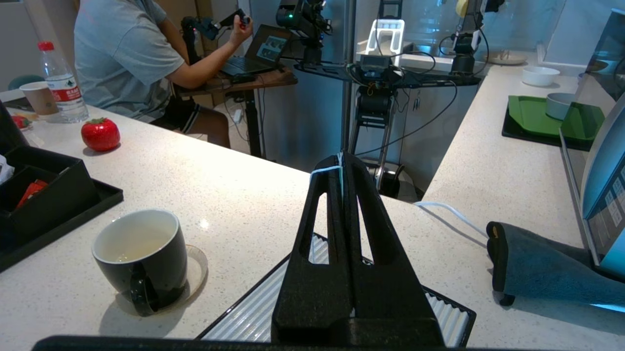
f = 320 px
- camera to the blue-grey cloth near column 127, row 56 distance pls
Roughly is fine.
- Roughly 1.15 m.
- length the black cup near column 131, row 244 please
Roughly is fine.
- Roughly 0.12 m.
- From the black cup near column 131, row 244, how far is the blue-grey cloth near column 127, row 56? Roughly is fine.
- Roughly 1.05 m.
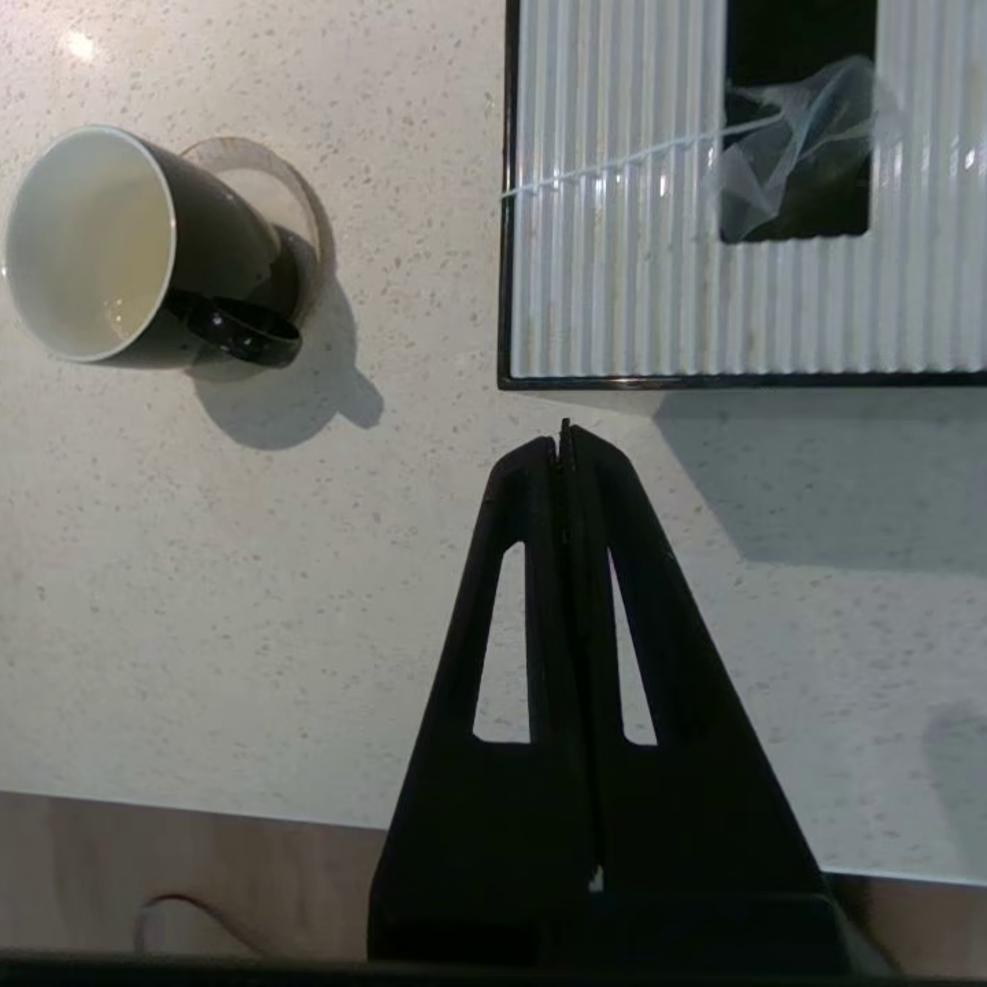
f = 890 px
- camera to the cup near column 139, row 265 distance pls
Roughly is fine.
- Roughly 0.37 m.
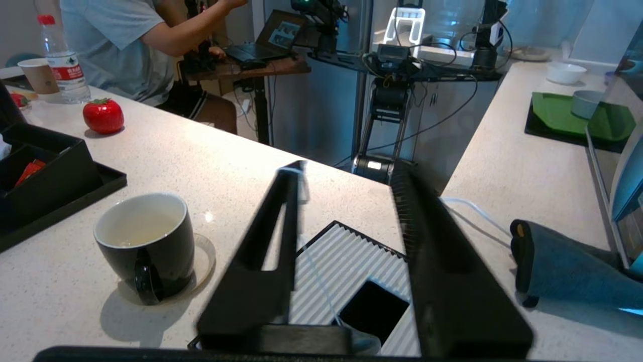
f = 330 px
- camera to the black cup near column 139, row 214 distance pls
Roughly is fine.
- Roughly 0.37 m.
